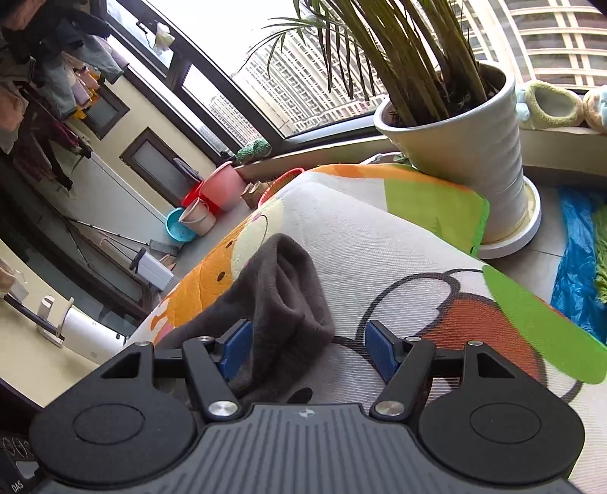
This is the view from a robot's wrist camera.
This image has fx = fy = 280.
Operator: How far away does the white ribbed pot near <470, 152> sit from the point where this was shot?
Robot: By my estimate, the white ribbed pot near <470, 152> is 395 mm from the camera.
Operator: How far away from the viewer does the spot at <338, 328> sit?
Robot: In camera coordinates, the spot at <338, 328> has a depth of 165 mm.
Operator: Which one is closer up, the spot at <101, 124> or the spot at <388, 183>?
Robot: Looking at the spot at <101, 124> and the spot at <388, 183>, the camera sits closer to the spot at <388, 183>.
Operator: quick q: the spot at <489, 169> farther from cam than the spot at <104, 112>? Answer yes or no.
Robot: No.
Operator: Need depth of the spot at <450, 477> from the camera.
Robot: The z-distance from the camera to the spot at <450, 477> is 34 mm.
Operator: So how far away from us is the spot at <447, 160> in this picture?
Robot: The spot at <447, 160> is at a depth of 431 mm.
